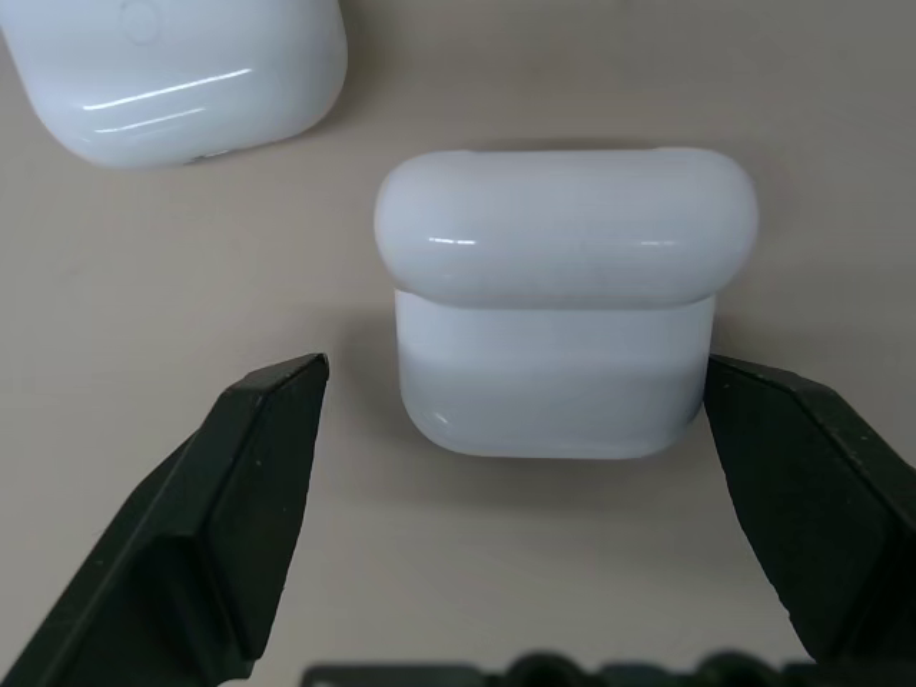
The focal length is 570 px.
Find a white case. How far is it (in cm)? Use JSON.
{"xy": [558, 275], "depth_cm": 7.5}
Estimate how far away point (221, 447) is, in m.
0.067
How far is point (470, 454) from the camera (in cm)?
9.4
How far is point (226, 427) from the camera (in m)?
0.070
